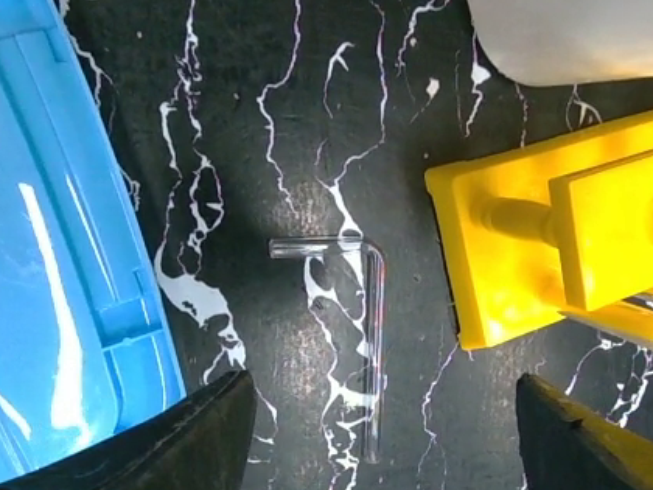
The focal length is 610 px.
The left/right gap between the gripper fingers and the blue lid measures 4.6 inches to the left.
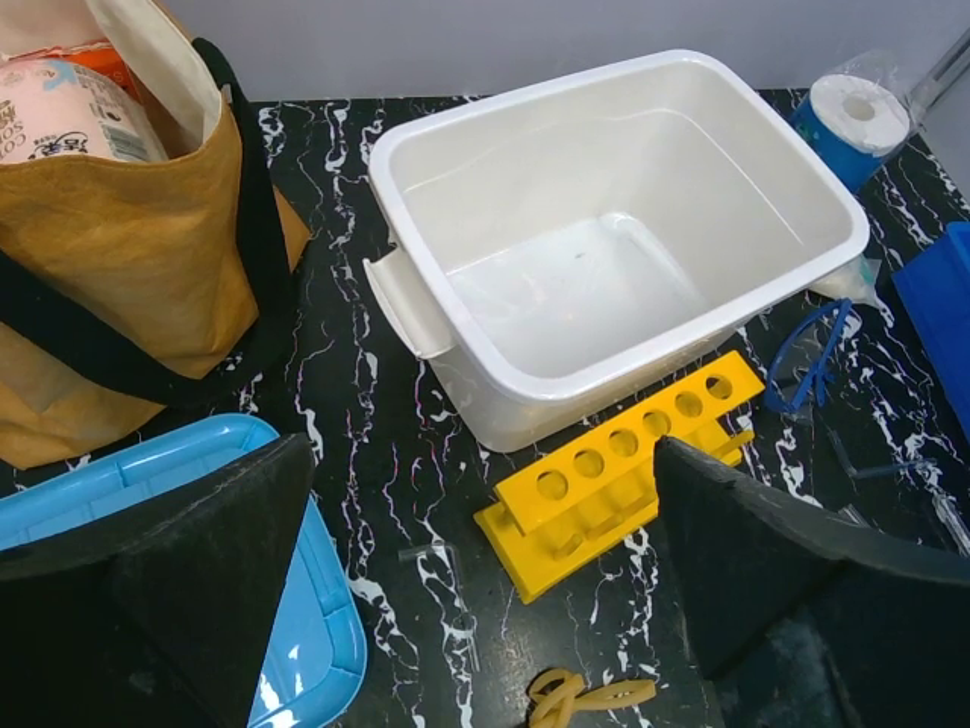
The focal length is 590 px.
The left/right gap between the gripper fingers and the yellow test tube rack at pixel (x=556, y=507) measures 1.9 inches to the right.
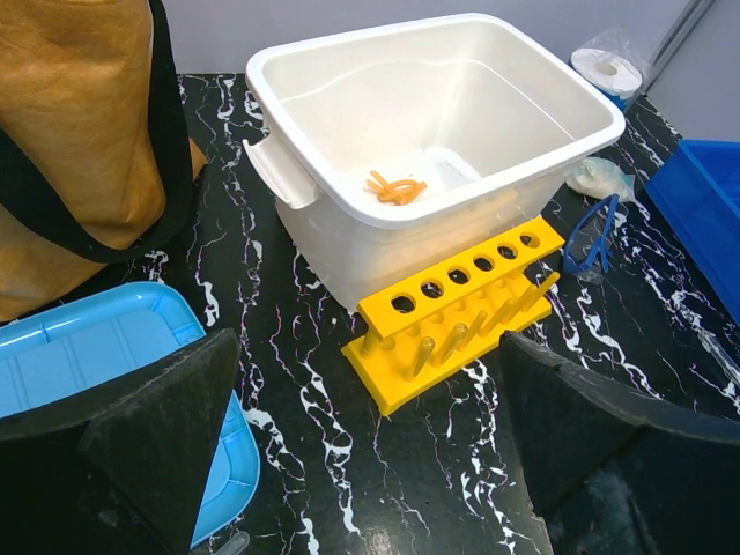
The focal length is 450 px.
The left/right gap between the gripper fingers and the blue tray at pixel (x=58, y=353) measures 10.8 inches to the left.
